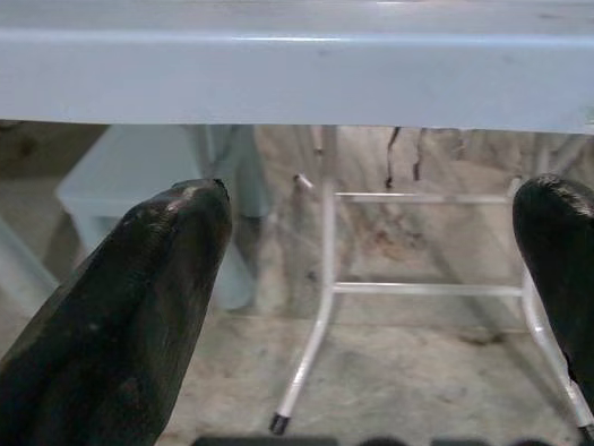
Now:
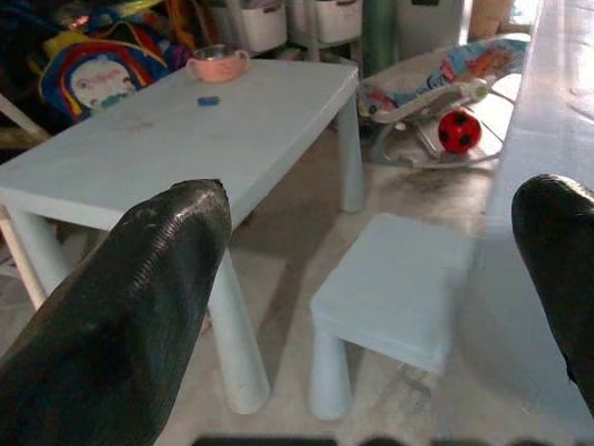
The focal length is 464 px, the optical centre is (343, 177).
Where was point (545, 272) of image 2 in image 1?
on the gripper
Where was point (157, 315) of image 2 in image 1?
on the gripper
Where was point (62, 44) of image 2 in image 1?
out of view
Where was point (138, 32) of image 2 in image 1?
out of view
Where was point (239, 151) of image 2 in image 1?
out of view
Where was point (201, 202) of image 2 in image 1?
on the gripper
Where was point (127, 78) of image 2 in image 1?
out of view
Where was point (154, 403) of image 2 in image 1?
on the gripper
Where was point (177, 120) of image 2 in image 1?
out of view
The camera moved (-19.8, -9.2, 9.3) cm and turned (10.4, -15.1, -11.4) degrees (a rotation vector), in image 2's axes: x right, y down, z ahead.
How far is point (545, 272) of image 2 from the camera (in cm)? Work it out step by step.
In image 1: it moves with the camera, so can't triangulate
Estimated depth ≈ 8.7 cm
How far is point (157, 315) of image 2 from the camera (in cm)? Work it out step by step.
In image 1: it moves with the camera, so can't triangulate
Estimated depth ≈ 6.7 cm
